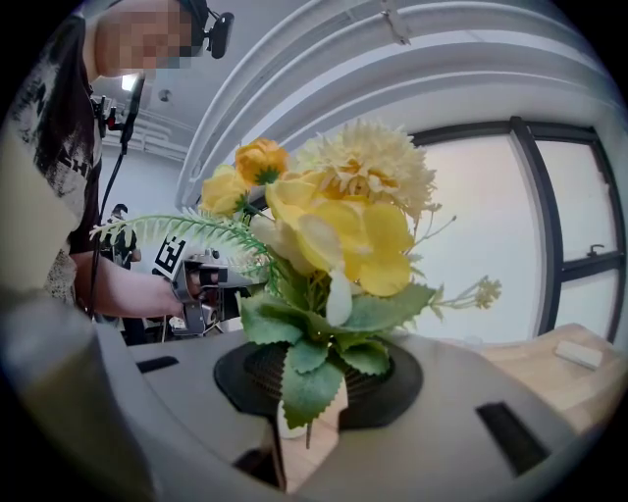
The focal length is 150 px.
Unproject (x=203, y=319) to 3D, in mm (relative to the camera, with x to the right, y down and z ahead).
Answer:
(-166, 105, 177)

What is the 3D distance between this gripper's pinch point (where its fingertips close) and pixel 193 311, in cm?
19.3

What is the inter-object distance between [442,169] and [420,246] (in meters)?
0.476

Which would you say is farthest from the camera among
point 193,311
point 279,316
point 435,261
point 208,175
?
point 208,175

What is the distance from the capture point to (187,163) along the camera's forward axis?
3.394 feet

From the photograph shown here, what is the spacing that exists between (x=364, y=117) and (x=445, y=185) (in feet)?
1.891

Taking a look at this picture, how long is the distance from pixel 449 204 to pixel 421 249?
30.0cm

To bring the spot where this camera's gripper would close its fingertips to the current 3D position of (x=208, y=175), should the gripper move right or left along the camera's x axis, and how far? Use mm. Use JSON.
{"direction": "left", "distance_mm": 1140}

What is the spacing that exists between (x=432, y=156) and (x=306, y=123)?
82.0 centimetres

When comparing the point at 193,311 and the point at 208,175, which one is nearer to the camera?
the point at 193,311

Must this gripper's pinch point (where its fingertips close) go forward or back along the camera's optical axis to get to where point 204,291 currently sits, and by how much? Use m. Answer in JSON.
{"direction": "forward", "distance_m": 0.084}

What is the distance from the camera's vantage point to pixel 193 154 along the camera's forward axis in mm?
949

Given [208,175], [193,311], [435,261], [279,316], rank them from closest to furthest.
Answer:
[279,316], [193,311], [435,261], [208,175]

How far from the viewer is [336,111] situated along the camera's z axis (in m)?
0.679

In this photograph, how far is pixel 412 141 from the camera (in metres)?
0.669

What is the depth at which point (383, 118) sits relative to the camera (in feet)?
1.916

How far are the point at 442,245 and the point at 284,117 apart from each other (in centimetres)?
124.6

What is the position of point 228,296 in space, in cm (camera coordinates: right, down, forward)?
(-14.3, 7.9, 21.6)

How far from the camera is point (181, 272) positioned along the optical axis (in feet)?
0.565

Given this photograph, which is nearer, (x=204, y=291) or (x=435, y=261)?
(x=204, y=291)

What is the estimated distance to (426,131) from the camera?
2.007ft

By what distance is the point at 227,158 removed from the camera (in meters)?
1.083

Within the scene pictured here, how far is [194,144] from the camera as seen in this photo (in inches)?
33.20

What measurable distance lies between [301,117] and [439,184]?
3.130 ft

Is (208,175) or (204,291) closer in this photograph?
(204,291)

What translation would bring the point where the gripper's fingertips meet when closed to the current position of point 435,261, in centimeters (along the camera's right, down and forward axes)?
(65.9, 1.7, 57.3)

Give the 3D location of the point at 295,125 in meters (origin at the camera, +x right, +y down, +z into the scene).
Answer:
(-0.138, -0.858, 0.859)
